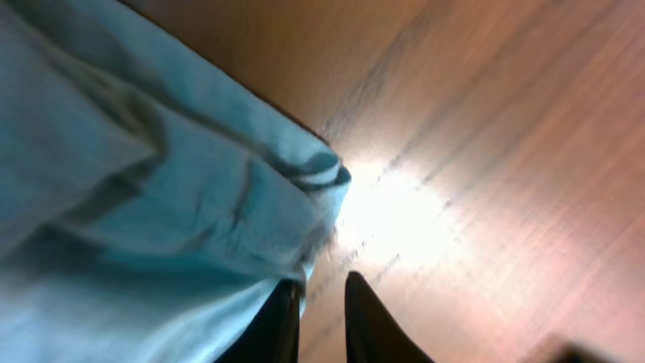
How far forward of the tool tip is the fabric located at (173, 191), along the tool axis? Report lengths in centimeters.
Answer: 0.7
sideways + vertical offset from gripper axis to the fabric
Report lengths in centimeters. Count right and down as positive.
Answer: -3.9, -3.2
